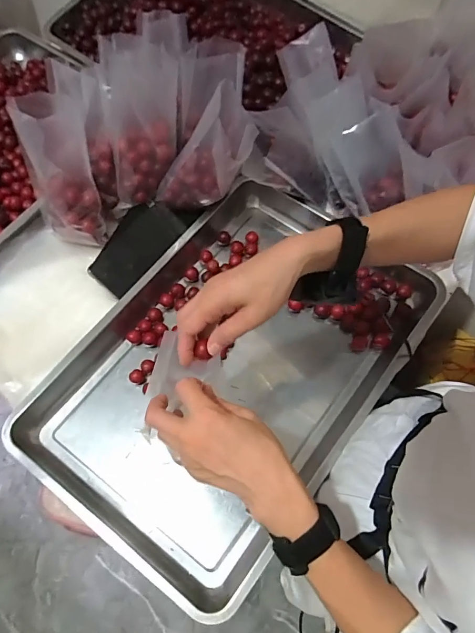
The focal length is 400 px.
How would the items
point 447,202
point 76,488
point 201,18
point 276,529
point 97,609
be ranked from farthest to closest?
point 97,609 → point 201,18 → point 76,488 → point 447,202 → point 276,529

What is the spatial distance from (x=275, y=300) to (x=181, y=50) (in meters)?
0.471

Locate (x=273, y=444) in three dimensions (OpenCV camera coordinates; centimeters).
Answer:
(3.0, 11.2, 32.4)

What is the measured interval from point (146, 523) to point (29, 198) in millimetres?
579

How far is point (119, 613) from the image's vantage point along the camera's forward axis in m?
1.214

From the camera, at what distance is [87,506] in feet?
1.613

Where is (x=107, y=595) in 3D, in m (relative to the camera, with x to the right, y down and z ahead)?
(-0.457, 0.983, 1.243)

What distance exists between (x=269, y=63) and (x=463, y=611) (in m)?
0.898

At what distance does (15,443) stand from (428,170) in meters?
0.691

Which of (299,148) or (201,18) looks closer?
(299,148)

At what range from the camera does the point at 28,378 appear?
58.1cm

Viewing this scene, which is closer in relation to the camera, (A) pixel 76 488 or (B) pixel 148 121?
(A) pixel 76 488

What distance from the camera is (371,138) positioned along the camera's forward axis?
2.157 feet

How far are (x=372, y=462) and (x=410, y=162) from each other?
0.417 m

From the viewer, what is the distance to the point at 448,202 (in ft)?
1.348

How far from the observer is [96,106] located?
2.155 ft

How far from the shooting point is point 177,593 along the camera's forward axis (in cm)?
43.2

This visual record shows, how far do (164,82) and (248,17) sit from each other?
0.461 meters

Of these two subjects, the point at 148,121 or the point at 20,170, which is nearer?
the point at 148,121

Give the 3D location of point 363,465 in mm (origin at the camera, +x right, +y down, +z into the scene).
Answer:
(146, 179, 448)

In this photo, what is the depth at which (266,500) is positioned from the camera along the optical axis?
30.2 centimetres

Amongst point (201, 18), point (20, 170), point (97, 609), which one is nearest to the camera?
point (20, 170)

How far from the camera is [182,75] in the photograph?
634 millimetres
